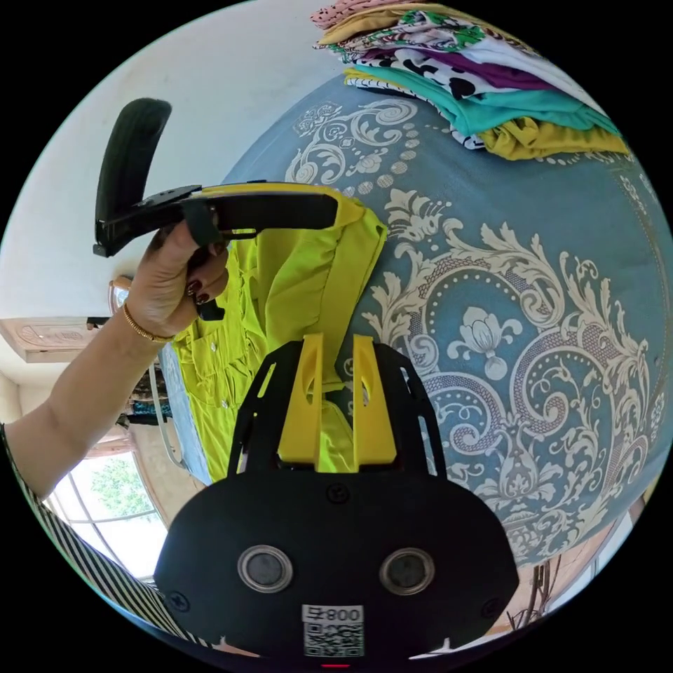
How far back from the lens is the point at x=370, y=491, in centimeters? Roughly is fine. About 4 cm
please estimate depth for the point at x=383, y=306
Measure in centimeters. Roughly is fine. About 23 cm
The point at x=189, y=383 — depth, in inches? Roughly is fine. About 24 in
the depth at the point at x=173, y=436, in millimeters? About 2808 mm
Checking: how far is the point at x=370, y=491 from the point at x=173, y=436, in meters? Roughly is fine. About 4.68 m
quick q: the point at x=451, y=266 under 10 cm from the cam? Nope
